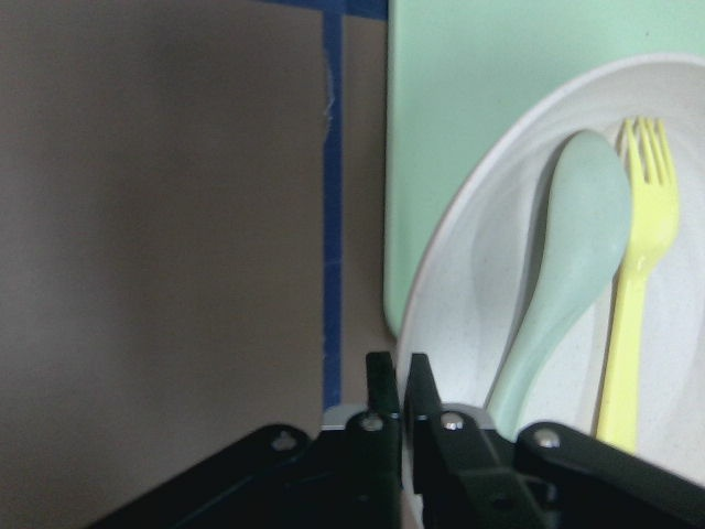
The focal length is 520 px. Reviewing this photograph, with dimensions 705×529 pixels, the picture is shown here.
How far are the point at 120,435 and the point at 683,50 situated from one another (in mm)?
389

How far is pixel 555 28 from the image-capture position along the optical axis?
285 mm

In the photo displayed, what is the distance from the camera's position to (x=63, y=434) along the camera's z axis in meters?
0.203

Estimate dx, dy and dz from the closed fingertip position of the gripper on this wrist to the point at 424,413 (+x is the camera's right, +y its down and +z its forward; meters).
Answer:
(0.003, -0.003, -0.038)

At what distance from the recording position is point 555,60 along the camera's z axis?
28.8 centimetres

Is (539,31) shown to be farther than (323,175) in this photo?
Yes

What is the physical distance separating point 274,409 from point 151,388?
5.7 cm

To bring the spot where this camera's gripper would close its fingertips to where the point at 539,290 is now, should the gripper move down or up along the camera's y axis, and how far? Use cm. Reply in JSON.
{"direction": "up", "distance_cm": 2.9}

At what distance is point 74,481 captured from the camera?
0.678ft

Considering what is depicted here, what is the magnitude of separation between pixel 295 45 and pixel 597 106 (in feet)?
0.423

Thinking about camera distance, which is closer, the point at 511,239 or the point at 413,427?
the point at 413,427

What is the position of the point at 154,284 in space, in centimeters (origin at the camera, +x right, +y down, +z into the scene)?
(-8.5, 0.9, 21.2)

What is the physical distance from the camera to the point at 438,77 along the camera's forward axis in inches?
10.23

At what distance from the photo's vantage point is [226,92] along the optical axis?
216 millimetres

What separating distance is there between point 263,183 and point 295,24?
7.1cm

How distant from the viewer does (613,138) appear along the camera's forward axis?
0.179m

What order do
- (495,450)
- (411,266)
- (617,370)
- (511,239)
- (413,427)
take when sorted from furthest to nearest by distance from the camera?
1. (411,266)
2. (617,370)
3. (511,239)
4. (413,427)
5. (495,450)

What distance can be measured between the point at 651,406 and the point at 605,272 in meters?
0.082

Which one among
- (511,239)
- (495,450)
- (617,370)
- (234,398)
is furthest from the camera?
(234,398)

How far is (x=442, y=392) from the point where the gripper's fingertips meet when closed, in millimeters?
20

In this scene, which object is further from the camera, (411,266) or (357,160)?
(411,266)

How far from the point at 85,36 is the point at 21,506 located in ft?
0.594

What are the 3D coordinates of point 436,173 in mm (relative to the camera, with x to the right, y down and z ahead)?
(39, -46, 266)

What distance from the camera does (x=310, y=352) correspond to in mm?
247

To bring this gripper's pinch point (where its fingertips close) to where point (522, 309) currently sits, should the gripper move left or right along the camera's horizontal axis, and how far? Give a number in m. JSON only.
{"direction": "right", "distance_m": 0.045}

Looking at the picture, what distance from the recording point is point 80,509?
0.685 feet

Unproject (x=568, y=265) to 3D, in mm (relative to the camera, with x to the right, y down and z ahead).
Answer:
(68, 1, 170)
